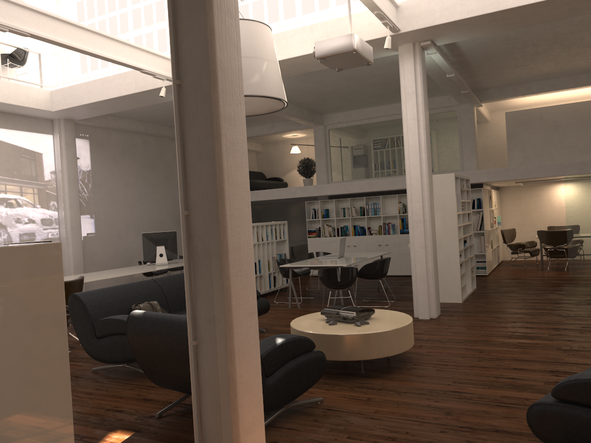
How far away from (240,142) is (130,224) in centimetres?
1310

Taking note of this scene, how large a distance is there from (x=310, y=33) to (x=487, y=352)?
20.4 ft

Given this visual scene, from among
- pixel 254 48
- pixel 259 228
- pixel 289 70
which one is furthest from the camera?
pixel 259 228

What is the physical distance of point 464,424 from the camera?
4.68 metres

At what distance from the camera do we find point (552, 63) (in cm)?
1236

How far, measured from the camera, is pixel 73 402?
5.91m

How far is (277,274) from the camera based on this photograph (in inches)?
536

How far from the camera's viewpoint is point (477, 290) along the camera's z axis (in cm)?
1211

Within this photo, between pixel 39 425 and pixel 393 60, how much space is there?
1022cm

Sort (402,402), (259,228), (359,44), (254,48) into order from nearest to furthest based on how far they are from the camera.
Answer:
(402,402)
(359,44)
(254,48)
(259,228)

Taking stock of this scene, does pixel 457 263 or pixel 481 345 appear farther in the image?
pixel 457 263

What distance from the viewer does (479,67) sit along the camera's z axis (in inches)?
485

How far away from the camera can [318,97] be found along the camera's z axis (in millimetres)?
14395

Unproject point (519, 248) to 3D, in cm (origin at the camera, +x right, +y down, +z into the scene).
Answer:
(707, 85, 1614)

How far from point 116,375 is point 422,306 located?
17.4ft

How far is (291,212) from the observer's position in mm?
22199

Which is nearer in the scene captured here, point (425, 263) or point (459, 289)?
point (425, 263)

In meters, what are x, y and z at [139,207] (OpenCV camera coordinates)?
(-5.00, -0.43, 16.40)

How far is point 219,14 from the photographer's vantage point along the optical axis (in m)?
3.68

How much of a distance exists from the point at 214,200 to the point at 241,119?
2.27ft

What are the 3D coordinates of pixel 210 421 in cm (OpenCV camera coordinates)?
(-62, 145, 371)

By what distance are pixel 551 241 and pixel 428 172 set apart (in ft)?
24.1

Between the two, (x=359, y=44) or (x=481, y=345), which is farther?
(x=481, y=345)
